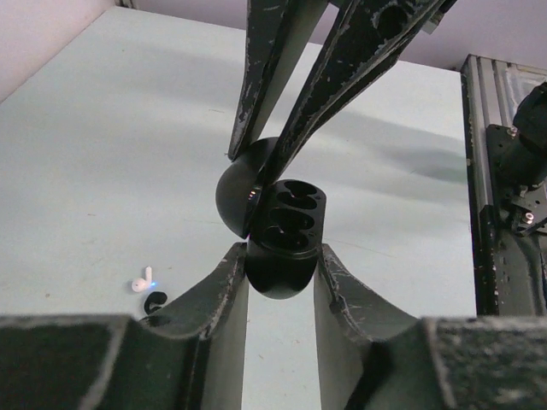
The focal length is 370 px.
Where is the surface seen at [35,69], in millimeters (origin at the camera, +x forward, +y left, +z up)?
(624, 395, 225)

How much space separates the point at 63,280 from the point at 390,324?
1.384 feet

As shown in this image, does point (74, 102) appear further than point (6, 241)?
Yes

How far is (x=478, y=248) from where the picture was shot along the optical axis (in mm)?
455

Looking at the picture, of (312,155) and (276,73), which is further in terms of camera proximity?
(312,155)

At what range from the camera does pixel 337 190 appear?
0.496 meters

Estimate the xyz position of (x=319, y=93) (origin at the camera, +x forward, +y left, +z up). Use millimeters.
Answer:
(120, -15, 37)

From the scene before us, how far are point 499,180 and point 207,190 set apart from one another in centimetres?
40.2

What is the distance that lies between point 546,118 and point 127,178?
52.1 centimetres

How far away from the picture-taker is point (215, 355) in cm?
6.2

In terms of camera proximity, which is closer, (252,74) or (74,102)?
(252,74)

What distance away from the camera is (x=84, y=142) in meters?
0.531

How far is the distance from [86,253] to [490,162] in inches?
21.63

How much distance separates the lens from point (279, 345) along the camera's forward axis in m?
0.372

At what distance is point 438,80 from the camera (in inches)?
25.92

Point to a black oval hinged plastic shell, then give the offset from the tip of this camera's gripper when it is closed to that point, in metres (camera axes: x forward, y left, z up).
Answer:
(290, 231), offset (-0.023, -0.001, 0.010)

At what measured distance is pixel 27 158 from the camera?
509 mm

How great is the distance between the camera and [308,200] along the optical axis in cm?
14.2
